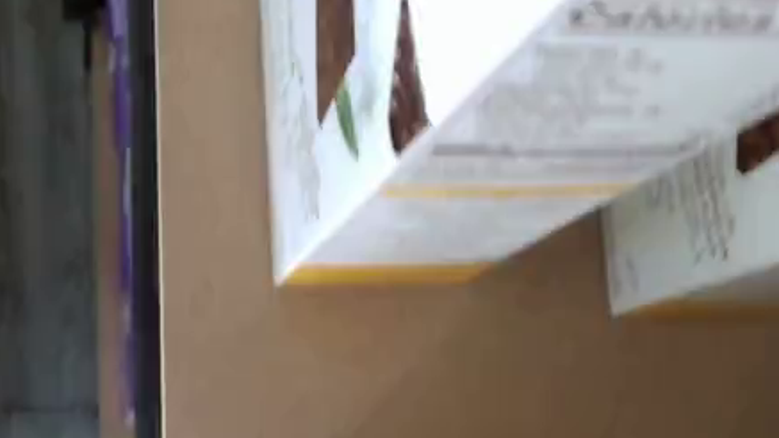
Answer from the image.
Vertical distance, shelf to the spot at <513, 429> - 0mm
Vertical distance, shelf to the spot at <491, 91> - 143mm
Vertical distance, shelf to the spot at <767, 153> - 76mm
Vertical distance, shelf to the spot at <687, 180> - 46mm
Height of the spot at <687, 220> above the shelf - 43mm
